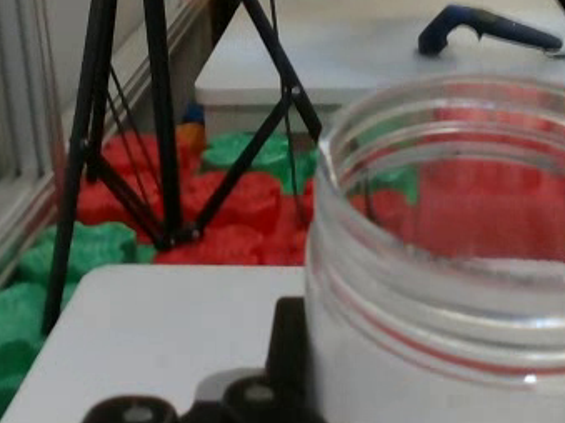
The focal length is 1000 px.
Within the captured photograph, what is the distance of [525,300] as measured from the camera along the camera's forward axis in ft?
0.44

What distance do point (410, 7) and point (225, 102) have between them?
0.56m

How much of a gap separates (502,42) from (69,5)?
2.269 feet

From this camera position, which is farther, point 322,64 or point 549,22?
point 549,22

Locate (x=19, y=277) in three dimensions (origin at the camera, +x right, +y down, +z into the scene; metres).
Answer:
(-0.290, 0.072, 1.111)

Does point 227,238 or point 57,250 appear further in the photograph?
point 227,238

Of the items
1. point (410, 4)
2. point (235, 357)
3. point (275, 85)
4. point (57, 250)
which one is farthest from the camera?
point (410, 4)

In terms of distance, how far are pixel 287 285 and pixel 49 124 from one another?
18.71 inches

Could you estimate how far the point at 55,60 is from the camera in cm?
145.0

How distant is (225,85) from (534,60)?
0.47m

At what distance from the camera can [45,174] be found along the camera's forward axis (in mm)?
1260

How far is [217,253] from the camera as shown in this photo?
1110mm

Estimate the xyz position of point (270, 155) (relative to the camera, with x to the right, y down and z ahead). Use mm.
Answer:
(-16, -77, 1391)

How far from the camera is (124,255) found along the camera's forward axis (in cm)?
113.9

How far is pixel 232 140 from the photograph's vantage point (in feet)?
4.72

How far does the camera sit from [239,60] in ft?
5.29

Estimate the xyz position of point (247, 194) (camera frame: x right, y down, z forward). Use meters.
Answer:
(-0.044, -0.022, 1.254)

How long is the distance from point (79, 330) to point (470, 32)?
1036mm

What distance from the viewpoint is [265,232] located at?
121.7 cm

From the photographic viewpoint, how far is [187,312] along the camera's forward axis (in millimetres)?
902

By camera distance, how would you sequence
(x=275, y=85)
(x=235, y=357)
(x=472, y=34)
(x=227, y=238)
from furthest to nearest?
(x=472, y=34), (x=275, y=85), (x=227, y=238), (x=235, y=357)

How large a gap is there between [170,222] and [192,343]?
0.29 meters

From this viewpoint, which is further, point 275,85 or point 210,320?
point 275,85
